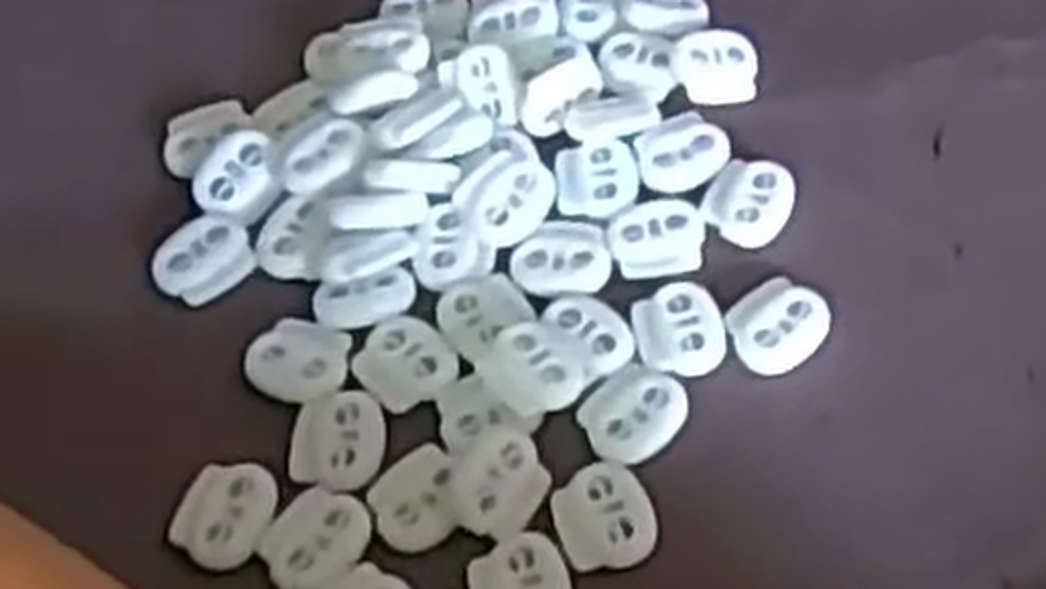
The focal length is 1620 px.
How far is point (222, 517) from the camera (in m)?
0.326
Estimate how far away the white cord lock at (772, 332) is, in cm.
35.3
